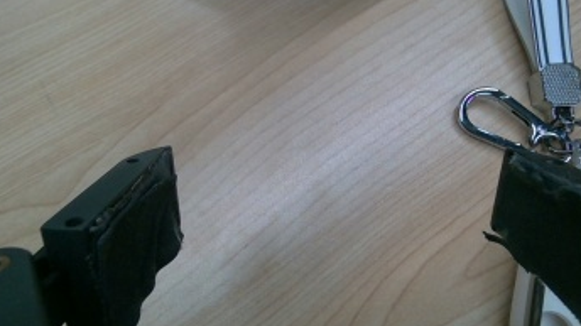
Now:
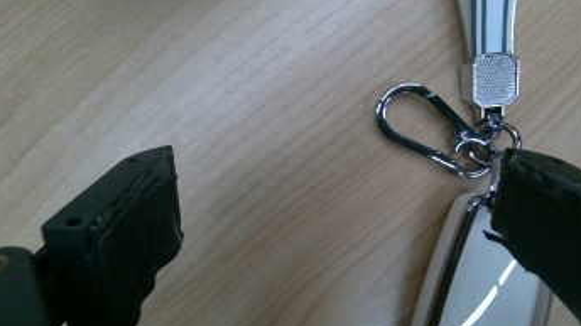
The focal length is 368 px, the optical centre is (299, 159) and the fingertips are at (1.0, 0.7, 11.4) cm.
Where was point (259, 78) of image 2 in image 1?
[357, 86]
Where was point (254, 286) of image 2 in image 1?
[349, 261]
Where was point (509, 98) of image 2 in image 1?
[577, 99]
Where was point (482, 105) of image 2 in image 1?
[554, 104]
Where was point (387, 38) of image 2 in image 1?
[462, 60]
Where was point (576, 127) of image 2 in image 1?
out of view
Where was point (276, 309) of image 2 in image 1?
[371, 285]
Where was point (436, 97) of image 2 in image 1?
[511, 98]
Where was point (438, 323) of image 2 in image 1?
[541, 302]
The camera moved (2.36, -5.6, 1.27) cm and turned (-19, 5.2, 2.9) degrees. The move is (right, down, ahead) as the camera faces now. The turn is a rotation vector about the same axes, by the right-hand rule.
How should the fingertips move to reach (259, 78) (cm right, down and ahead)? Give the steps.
In image 1: (357, 86)
Lens distortion: small
With the camera's turn undone = (357, 86) rotated by (19, -5.2, -2.9) degrees = (321, -56)
Shift in y = -56 − 78 = -134 px
Pixels from centre = -56 − 159 = -215 px
Depth = (focal length × move down − pixels from centre × move ahead) ÷ shift = (368 × (-5.6) − (-215) × 1.27) ÷ (-134) = (-2060.8 − (-273.05)) ÷ (-134) = -1787.75 ÷ (-134) = 13.3 cm
Right of the camera = (x − centre x) × depth ÷ focal length = (259 − 299) × 13.3 ÷ 368 = -1.4 cm
Down from the camera = (y − centre y) × depth ÷ focal length = (78 − 159) × 13.3 ÷ 368 = -2.9 cm
Offset = (right, down, depth) − fingertips = (-1.4, -2.9, 13.3) − (1.0, 0.7, 11.4) = (-2.4, -3.6, 1.9) cm
Would the fingertips close on that exact spot? no
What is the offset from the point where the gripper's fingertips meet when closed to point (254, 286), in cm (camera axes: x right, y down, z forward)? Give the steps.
In image 1: (349, 261)
Lens distortion: small
With the camera's turn undone = (349, 261) rotated by (19, -5.2, -2.9) degrees = (316, 134)
Shift in y = 134 − 286 = -152 px
Pixels from centre = 134 − 159 = -25 px
Depth = (focal length × move down − pixels from centre × move ahead) ÷ shift = (368 × (-5.6) − (-25) × 1.27) ÷ (-152) = (-2060.8 − (-31.75)) ÷ (-152) = -2029.05 ÷ (-152) = 13.3 cm
Right of the camera = (x − centre x) × depth ÷ focal length = (254 − 299) × 13.3 ÷ 368 = -1.6 cm
Down from the camera = (y − centre y) × depth ÷ focal length = (286 − 159) × 13.3 ÷ 368 = 4.6 cm
Offset = (right, down, depth) − fingertips = (-1.6, 4.6, 13.3) − (1.0, 0.7, 11.4) = (-2.6, 3.9, 1.9) cm
Would the fingertips close on that exact spot? no
